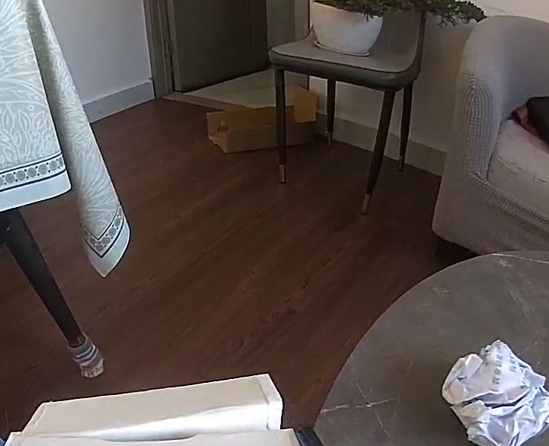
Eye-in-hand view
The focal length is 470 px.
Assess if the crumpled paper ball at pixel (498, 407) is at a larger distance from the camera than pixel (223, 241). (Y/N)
N
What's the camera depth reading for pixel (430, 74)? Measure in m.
1.54 metres
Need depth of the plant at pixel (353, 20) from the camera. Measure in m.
1.27 metres
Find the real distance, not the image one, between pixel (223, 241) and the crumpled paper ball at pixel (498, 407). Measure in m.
1.08 metres
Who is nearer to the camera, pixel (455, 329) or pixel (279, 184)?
pixel (455, 329)
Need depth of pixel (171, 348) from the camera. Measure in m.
0.90 metres
